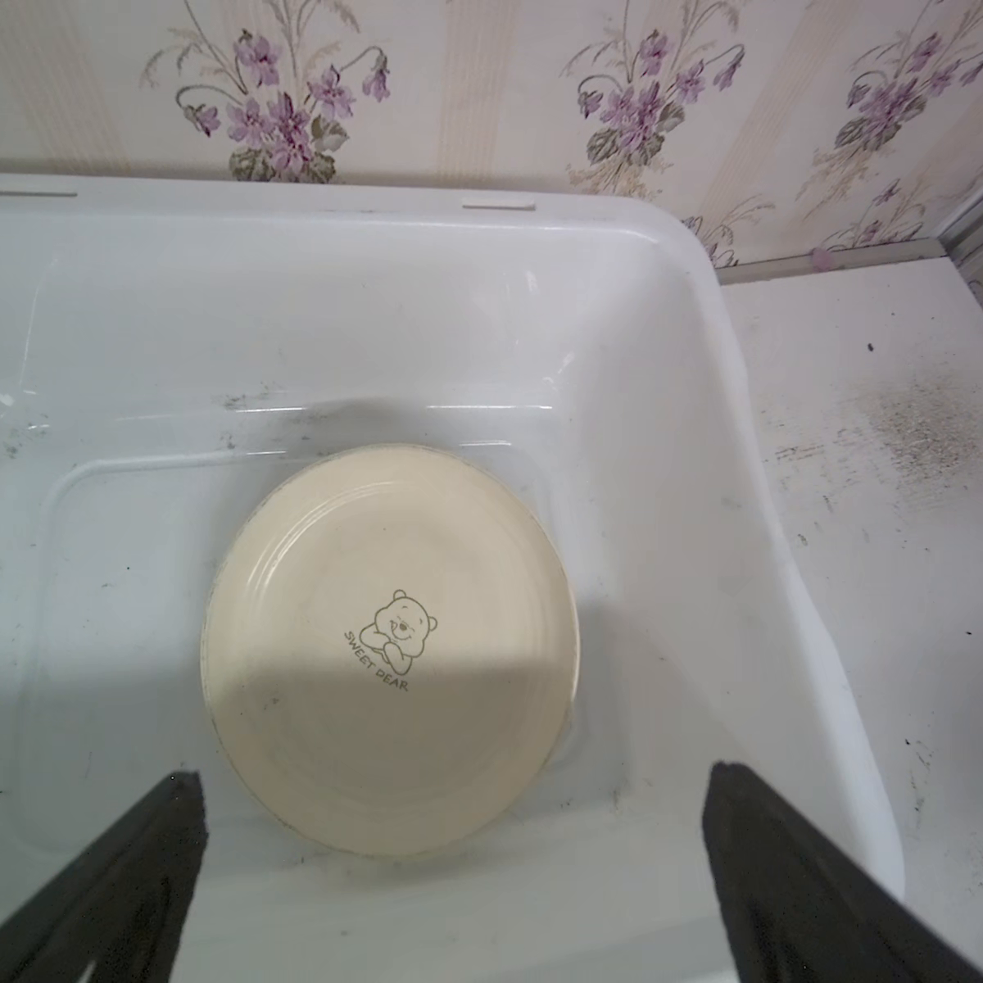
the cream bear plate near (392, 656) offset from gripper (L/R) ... Left by 3 cm.
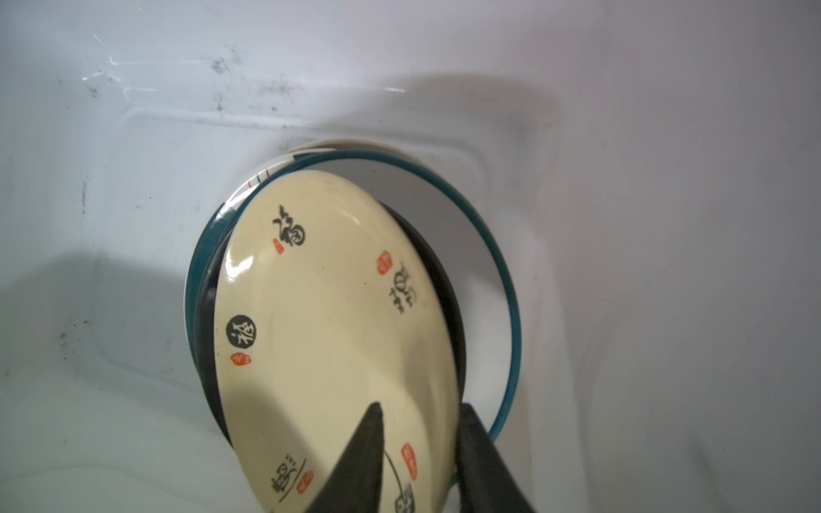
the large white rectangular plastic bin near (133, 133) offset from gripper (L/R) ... Left by 23 cm.
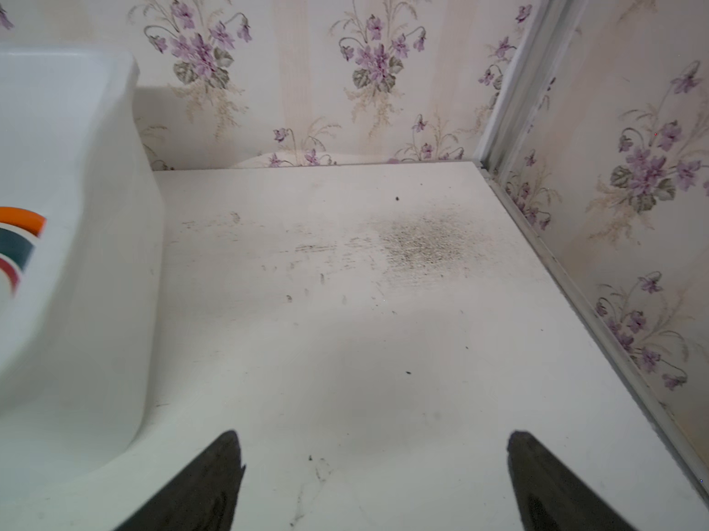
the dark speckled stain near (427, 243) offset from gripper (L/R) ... Right by 7 cm.
